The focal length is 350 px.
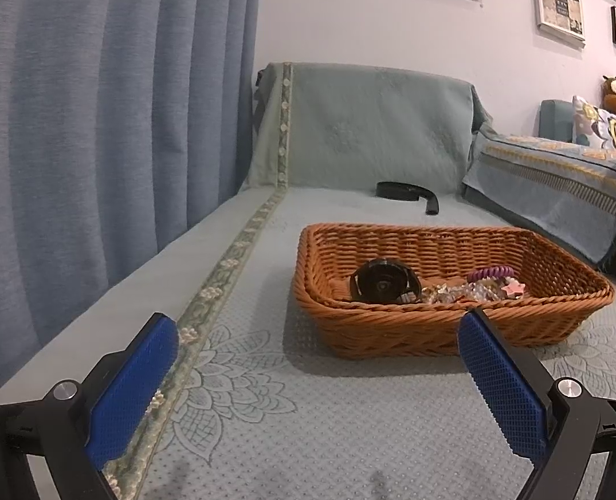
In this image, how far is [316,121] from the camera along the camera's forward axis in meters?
1.135

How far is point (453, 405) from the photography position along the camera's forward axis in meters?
0.214

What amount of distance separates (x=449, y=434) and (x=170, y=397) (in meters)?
0.186

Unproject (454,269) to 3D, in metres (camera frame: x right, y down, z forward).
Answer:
(0.170, 0.025, 0.386)

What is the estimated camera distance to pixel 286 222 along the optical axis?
675 mm

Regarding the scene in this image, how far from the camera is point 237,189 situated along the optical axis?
121.2cm

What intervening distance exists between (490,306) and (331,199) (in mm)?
732

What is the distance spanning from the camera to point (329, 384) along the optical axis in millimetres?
242

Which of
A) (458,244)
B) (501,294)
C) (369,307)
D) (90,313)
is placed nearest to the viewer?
(369,307)

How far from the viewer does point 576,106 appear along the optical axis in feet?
3.263

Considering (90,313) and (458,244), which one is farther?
(458,244)

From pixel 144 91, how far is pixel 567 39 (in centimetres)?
175.3

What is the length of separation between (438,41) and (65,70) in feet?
4.387

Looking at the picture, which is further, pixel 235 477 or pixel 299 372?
pixel 299 372

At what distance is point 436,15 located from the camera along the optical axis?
1129 mm

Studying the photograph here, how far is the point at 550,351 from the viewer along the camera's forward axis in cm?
25.7

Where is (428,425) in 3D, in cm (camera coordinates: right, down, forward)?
(7.6, 11.5, 19.8)
